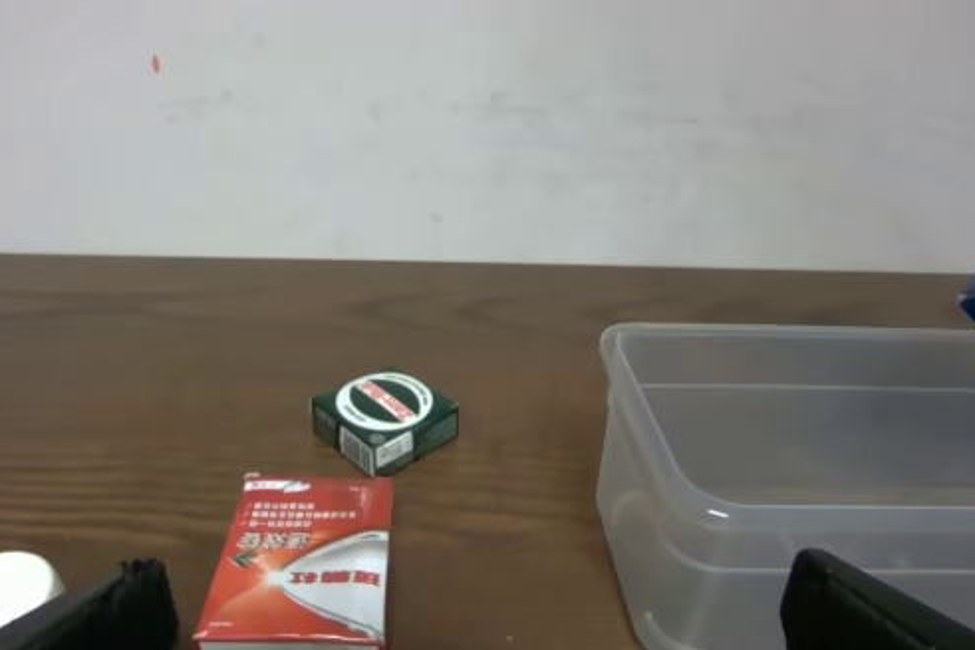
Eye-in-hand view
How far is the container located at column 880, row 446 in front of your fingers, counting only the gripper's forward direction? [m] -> 0.222 m
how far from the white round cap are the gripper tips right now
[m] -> 0.139 m
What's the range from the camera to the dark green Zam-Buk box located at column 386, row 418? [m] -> 0.363 m
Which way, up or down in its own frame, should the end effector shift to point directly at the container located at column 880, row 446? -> Down
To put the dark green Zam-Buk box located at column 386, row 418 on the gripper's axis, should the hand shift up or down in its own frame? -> Down
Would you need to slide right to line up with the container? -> Yep
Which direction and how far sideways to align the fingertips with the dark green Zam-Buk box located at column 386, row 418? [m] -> Left by 0.044 m
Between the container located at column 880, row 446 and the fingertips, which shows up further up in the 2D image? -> The container located at column 880, row 446
